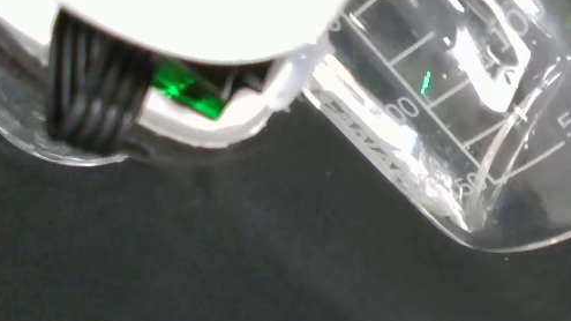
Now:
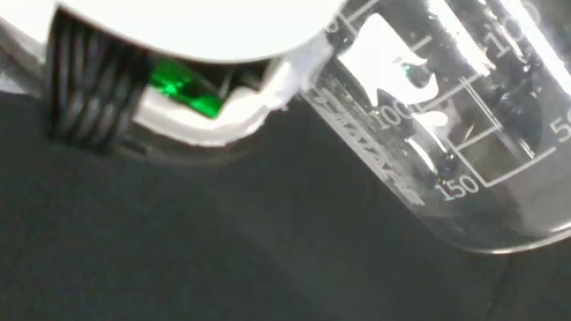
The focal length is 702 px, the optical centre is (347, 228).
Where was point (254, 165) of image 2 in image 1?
[305, 204]
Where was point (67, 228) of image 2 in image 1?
[123, 271]
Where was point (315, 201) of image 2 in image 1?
[370, 237]
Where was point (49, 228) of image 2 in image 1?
[105, 271]
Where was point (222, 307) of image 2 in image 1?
out of view
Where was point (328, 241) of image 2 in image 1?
[386, 277]
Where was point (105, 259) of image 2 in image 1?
[160, 300]
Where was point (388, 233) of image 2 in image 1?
[449, 267]
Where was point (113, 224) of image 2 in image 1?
[167, 266]
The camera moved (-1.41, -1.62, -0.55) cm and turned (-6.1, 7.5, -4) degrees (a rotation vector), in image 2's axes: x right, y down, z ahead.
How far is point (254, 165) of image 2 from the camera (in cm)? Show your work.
Same point in image 1: (305, 204)
Lens distortion: small
With the camera's turn undone = (305, 204) rotated by (6.1, -7.5, 4) degrees = (215, 121)
Disparity in y = 121 - 165 = -44 px
Pixels from centre = 121 - 228 = -107 px
Depth = (focal length * move down - pixels from centre * move ahead) / disparity = (702 * (-1.62) - (-107) * (-0.55)) / (-44) = (-1137.24 - 58.85) / (-44) = -1196.09 / (-44) = 27.2 cm
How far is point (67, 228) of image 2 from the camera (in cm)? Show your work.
Same point in image 1: (123, 271)
Lens distortion: small
With the camera's turn undone = (123, 271) rotated by (6.1, -7.5, 4) degrees = (17, 177)
Disparity in y = 177 - 228 = -51 px
Pixels from centre = 177 - 228 = -51 px
Depth = (focal length * move down - pixels from centre * move ahead) / disparity = (702 * (-1.62) - (-51) * (-0.55)) / (-51) = (-1137.24 - 28.05) / (-51) = -1165.29 / (-51) = 22.8 cm
